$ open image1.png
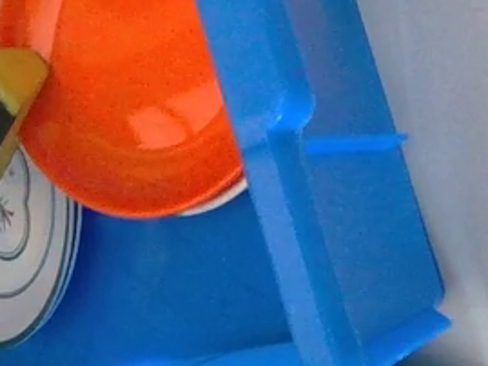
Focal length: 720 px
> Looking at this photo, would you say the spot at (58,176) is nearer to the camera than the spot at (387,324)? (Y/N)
N.
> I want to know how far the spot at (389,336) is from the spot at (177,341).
150 mm.
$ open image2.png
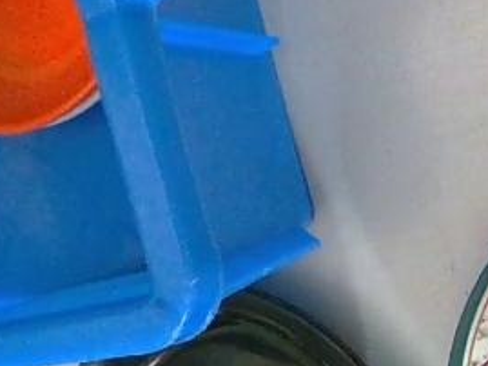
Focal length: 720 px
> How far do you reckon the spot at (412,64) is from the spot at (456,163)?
33 mm.
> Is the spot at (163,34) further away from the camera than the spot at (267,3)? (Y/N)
N.
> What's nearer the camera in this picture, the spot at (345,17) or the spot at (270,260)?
The spot at (270,260).
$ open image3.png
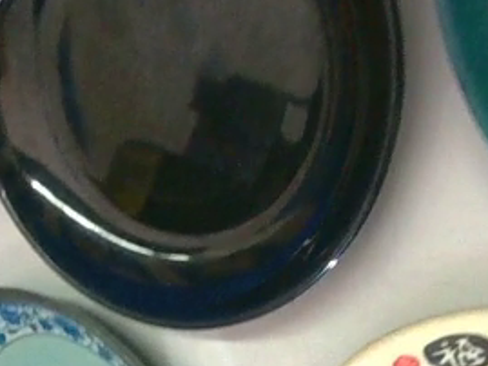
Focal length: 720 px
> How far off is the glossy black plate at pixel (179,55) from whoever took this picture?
211 mm.
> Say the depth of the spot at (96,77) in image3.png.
227 mm.
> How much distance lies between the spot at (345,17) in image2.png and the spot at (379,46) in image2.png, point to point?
15 mm.
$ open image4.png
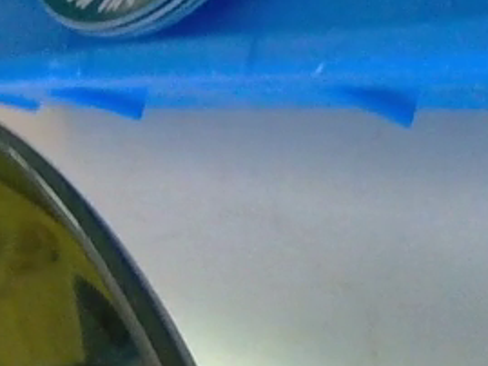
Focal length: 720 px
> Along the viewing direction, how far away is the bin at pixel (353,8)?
286 mm.
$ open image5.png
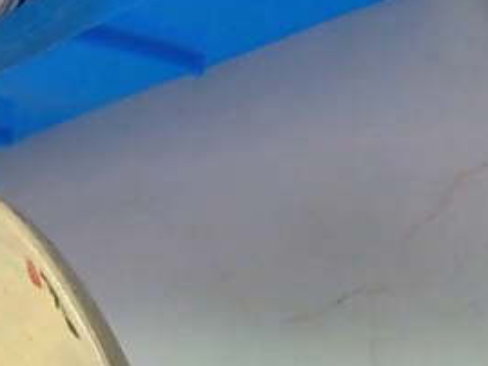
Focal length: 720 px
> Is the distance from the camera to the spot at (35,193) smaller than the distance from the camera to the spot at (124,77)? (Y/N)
N.
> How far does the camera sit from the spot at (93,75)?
292 mm.
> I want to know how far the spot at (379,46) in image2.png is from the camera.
225 mm.
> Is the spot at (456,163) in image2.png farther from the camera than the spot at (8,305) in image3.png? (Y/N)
N.
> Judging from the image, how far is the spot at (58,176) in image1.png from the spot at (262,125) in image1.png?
166 mm.
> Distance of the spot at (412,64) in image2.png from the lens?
221 mm.
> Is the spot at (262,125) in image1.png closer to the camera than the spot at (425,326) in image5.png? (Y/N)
Y.
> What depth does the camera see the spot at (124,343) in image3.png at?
251 mm.
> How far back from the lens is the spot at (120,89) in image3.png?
224 mm.
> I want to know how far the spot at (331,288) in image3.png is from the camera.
206 mm.
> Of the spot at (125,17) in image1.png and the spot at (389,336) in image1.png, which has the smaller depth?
The spot at (389,336) in image1.png.
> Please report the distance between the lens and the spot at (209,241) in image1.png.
320 mm.
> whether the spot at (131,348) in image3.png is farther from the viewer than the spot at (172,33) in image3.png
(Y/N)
Y.
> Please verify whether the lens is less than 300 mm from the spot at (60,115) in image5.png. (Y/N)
N.
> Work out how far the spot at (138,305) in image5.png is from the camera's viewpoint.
322 mm.
